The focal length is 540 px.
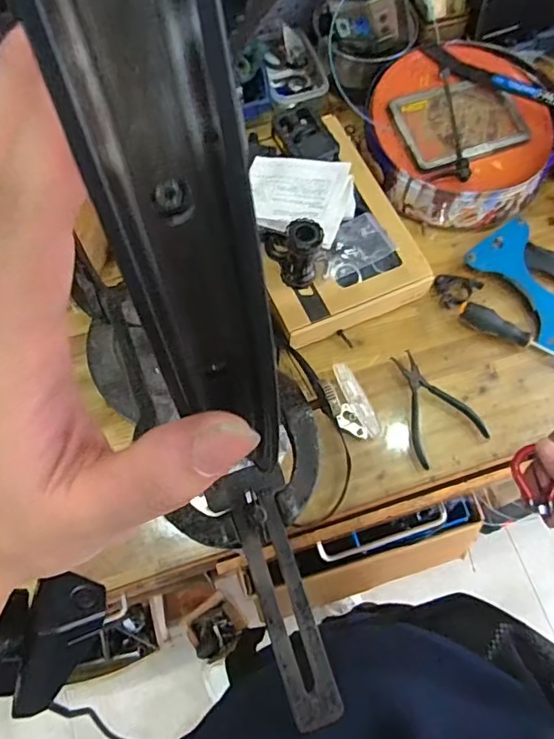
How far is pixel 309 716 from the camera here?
11.36 inches

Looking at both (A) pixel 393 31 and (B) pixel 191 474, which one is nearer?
(B) pixel 191 474

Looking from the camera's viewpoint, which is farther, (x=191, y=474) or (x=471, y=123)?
(x=471, y=123)

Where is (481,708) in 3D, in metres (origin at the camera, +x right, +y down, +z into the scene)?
(0.117, 0.197, 0.301)

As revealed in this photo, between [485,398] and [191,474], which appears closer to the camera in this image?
[191,474]

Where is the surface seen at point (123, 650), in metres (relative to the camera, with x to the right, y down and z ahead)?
(-0.340, 0.626, 1.159)

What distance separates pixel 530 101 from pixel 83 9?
89.9 cm

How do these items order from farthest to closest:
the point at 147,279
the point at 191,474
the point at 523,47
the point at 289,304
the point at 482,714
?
1. the point at 523,47
2. the point at 289,304
3. the point at 482,714
4. the point at 191,474
5. the point at 147,279

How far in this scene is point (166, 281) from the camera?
0.115 m

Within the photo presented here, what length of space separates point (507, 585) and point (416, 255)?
43.05 inches

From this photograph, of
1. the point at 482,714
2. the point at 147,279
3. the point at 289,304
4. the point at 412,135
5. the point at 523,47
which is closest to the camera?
the point at 147,279

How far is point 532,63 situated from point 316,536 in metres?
0.806

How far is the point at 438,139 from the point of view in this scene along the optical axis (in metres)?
0.810

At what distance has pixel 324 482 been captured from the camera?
0.713m

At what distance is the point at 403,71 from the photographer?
0.851m

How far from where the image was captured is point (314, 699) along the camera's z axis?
0.292 meters

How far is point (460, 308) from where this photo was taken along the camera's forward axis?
2.551 ft

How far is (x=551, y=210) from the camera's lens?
2.885ft

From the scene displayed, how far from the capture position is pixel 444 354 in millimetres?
783

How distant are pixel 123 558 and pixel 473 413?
1.635 ft

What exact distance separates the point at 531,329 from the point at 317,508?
40.5 centimetres

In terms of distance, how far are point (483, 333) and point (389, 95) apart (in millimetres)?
379

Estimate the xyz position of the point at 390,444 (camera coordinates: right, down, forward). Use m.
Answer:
(0.152, 0.104, 0.722)
